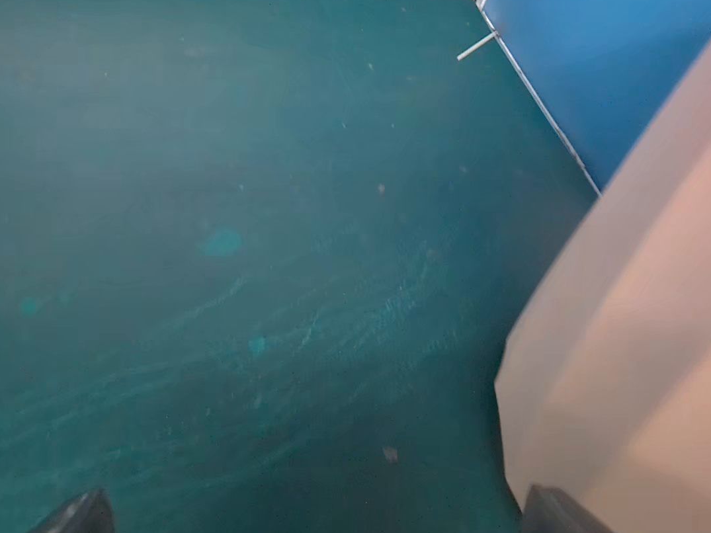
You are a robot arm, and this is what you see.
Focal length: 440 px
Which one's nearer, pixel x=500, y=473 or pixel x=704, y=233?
pixel x=704, y=233
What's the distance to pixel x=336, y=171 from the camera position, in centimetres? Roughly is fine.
around 26 centimeters
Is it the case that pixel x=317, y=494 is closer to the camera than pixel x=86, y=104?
yes
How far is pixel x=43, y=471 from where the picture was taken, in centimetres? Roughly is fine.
around 15 centimeters
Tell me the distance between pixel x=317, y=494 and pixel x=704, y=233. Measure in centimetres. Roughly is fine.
around 14 centimeters
